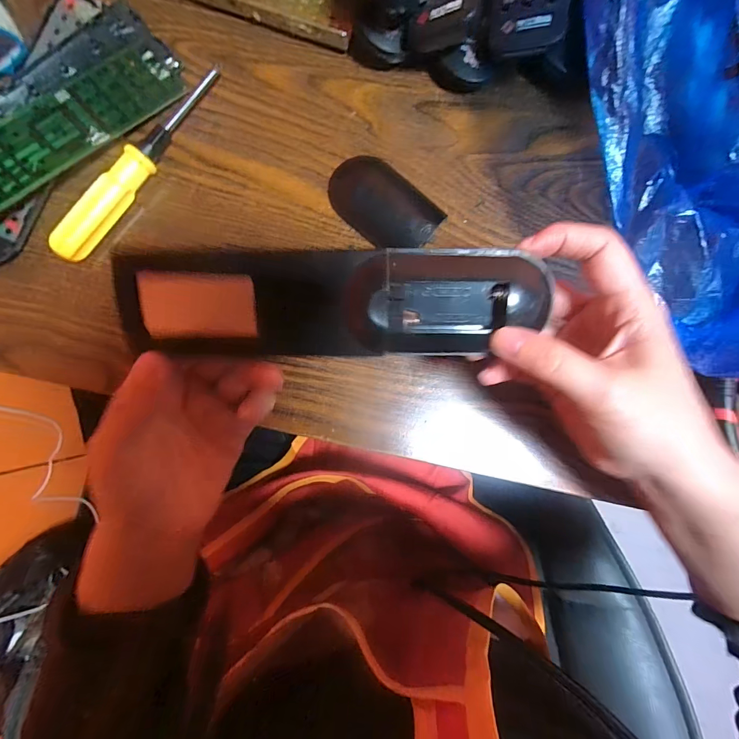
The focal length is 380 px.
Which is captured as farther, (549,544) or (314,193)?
(549,544)

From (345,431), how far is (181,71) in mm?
266

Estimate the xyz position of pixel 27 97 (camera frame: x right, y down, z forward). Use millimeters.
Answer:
(-204, -162, 224)

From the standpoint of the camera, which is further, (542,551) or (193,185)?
(542,551)

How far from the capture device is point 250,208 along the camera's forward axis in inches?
10.08

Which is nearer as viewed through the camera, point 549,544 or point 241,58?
point 241,58

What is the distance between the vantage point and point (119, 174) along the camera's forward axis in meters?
0.23

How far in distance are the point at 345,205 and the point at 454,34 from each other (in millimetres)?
121

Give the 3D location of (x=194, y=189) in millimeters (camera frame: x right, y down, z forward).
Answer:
(-118, -121, 254)

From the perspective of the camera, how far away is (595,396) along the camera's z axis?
6.13 inches

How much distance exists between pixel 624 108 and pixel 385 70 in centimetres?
16.2

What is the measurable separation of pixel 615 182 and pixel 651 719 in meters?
0.49

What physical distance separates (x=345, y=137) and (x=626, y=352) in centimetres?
22.3

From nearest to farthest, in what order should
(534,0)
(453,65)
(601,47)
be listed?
(601,47) < (534,0) < (453,65)

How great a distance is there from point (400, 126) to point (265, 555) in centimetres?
38.9

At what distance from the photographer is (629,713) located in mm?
376

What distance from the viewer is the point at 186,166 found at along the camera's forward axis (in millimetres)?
253

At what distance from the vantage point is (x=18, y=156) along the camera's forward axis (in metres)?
0.22

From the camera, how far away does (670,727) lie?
14.25 inches

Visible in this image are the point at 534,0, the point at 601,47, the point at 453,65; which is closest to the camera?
the point at 601,47

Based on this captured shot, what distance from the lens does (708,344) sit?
21.0 centimetres

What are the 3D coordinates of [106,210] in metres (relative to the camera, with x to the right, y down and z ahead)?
(-0.166, -0.100, 0.237)

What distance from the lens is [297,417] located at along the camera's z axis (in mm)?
249
